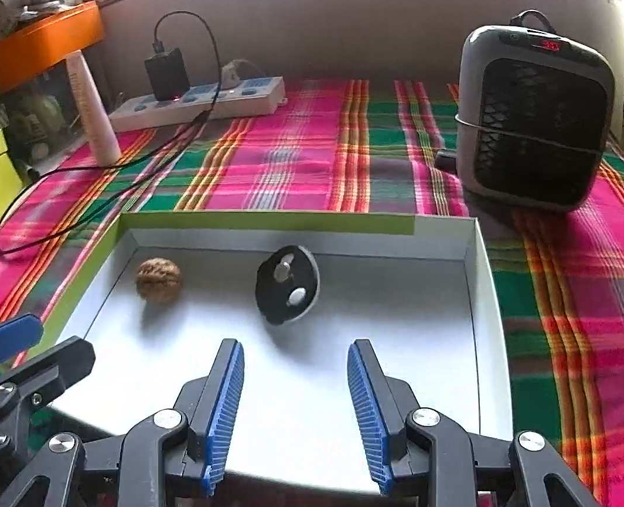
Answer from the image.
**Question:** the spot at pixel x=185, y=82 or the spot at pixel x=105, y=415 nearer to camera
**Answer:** the spot at pixel x=105, y=415

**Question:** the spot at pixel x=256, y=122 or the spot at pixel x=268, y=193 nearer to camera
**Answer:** the spot at pixel x=268, y=193

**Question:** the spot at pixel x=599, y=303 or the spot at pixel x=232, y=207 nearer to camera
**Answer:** the spot at pixel x=599, y=303

